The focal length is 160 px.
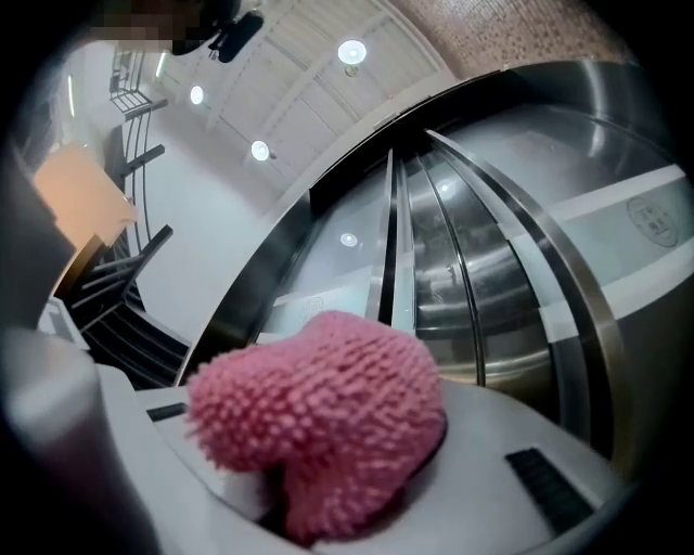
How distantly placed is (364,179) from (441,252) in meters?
1.097

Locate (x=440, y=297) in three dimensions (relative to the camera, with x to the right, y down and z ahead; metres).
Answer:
(0.154, 0.037, 0.244)

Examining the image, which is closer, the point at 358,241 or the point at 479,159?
the point at 479,159

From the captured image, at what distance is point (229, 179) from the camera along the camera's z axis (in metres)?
3.790

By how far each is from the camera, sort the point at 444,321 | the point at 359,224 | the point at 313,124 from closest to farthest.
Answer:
the point at 444,321 → the point at 359,224 → the point at 313,124

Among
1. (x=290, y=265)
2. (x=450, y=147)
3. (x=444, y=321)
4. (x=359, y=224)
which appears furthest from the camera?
(x=290, y=265)

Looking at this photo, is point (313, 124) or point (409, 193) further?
point (313, 124)

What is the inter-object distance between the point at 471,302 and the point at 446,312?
0.040m

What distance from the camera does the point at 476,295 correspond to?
203 mm

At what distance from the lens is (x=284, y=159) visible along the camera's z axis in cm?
409.4

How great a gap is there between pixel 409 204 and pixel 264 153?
15.170 feet

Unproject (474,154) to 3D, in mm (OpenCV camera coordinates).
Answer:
(308, -291, 279)

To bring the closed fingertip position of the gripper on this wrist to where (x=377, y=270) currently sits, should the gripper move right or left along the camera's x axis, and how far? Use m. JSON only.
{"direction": "right", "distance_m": 0.059}

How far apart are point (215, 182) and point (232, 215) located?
114.8 cm

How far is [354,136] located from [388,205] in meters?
4.159

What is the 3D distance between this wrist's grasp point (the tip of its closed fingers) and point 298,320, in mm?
478

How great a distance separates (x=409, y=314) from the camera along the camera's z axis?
269mm

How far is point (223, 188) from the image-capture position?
11.980 ft

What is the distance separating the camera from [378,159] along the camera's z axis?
107.7 centimetres

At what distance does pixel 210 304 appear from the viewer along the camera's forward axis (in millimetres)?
2965

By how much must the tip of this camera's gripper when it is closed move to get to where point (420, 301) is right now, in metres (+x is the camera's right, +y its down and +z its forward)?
(0.136, -0.006, 0.162)

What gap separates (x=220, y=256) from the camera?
10.940 feet

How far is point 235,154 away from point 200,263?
377.5 cm

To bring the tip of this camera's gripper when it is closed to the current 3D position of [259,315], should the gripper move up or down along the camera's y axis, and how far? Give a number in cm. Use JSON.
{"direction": "down", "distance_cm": 17.1}

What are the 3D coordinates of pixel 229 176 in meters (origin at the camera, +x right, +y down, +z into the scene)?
(-3.459, -2.932, 3.790)

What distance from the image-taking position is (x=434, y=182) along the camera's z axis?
0.463m

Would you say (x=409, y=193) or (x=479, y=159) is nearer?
(x=479, y=159)
